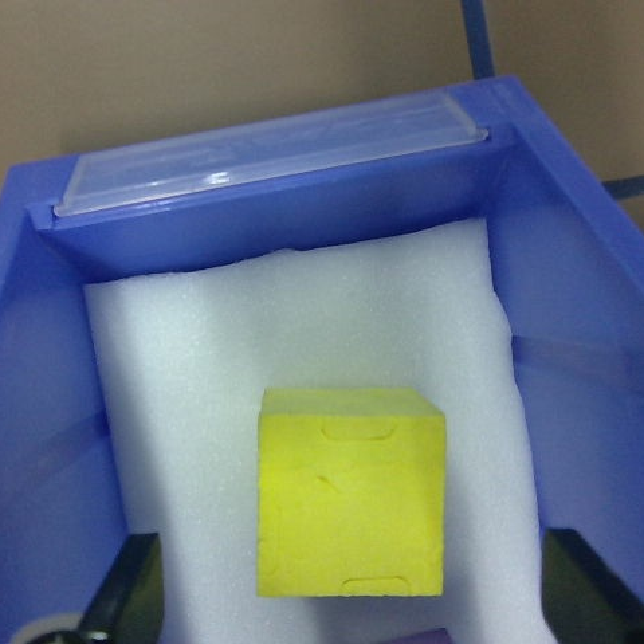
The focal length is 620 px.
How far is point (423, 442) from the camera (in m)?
0.20
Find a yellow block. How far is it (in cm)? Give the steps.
Location: (350, 456)
Endpoints: (259, 493), (443, 493)
Size in pixels = 443 − 259 = 184 px
Actual size ≈ 5.8 cm
Distance = focal length × actual size / size in pixels = 620 × 5.8 / 184 = 19.5 cm
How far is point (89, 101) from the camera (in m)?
0.29
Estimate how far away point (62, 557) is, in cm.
20.2
